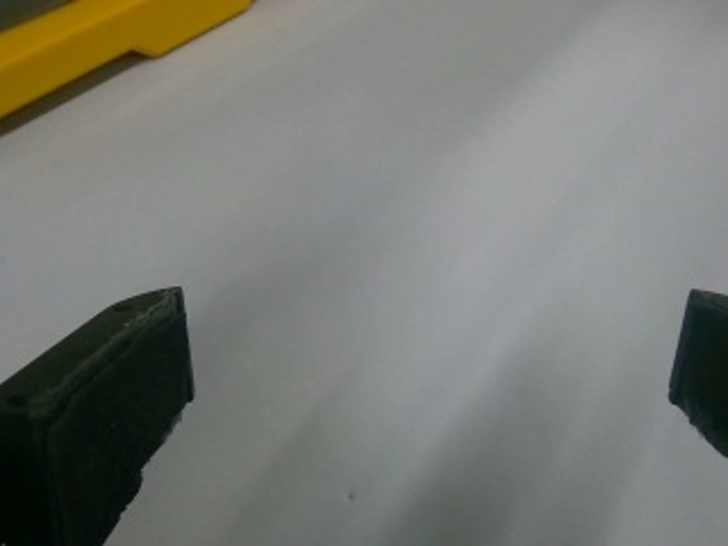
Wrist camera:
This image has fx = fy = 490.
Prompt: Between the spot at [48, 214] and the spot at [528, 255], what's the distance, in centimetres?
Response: around 15.6 cm

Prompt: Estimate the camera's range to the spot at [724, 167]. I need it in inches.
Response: around 7.2 in

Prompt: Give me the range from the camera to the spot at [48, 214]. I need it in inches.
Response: around 6.3 in

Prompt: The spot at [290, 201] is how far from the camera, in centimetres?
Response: around 16.7 cm

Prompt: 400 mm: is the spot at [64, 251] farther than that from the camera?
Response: no

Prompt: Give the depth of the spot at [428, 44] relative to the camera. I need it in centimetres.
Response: around 21.7 cm

